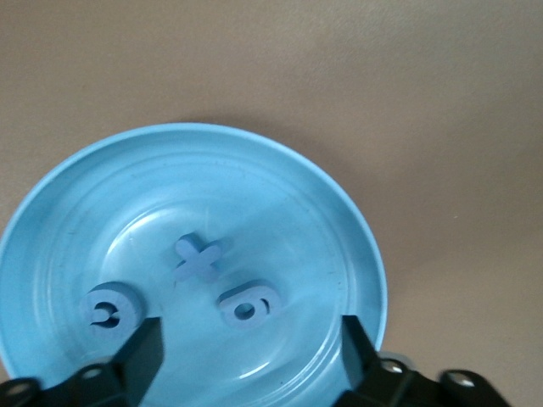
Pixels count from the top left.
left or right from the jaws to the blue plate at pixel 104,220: left
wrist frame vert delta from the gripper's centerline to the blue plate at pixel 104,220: up by 5.1 centimetres
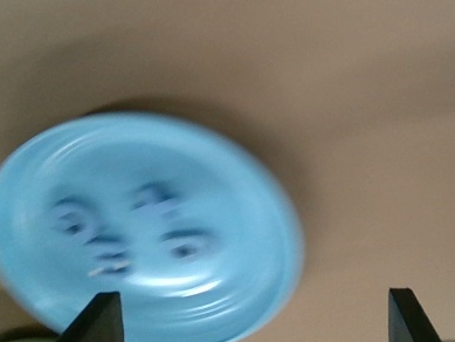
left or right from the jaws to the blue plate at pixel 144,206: left
